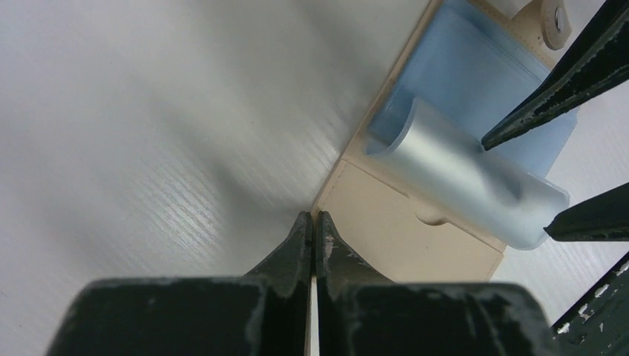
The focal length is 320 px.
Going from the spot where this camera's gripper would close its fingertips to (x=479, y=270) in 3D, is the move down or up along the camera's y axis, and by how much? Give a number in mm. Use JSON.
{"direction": "down", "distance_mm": 31}

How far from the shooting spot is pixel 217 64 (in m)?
0.136

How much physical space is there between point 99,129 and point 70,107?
1.3 cm

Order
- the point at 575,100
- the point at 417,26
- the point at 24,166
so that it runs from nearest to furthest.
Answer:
the point at 575,100 → the point at 24,166 → the point at 417,26

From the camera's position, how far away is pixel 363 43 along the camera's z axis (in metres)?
0.147

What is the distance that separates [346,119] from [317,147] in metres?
0.020

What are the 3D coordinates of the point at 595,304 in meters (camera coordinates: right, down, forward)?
(0.172, 0.078, 0.198)

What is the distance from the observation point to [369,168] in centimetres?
15.3

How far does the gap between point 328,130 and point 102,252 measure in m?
0.113

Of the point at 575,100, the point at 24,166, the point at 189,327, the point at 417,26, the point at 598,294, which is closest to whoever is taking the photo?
the point at 189,327

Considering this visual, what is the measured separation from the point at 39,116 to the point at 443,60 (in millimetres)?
173

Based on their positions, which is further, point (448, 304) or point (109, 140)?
point (109, 140)

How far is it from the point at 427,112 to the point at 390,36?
4.5 centimetres

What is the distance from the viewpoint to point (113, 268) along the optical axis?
139 millimetres

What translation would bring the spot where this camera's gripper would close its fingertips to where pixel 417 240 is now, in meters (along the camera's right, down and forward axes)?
(0.052, 0.013, 0.014)

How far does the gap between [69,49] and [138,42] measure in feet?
0.083

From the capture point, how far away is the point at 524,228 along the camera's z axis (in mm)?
140

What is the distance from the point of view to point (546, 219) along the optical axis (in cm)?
13.9

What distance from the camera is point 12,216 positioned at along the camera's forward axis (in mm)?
128

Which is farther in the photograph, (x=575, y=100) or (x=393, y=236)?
(x=393, y=236)

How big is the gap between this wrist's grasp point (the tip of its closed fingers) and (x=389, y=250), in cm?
4.3

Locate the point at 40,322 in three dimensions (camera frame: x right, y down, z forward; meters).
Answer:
(-0.119, 0.061, 0.136)

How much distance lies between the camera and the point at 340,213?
154 mm

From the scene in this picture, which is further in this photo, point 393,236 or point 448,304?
point 393,236

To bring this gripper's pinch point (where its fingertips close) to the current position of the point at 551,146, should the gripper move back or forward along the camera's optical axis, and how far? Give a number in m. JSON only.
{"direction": "forward", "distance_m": 0.019}

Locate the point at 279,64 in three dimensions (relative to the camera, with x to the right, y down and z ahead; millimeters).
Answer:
(-18, -51, 141)

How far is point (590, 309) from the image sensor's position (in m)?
0.198
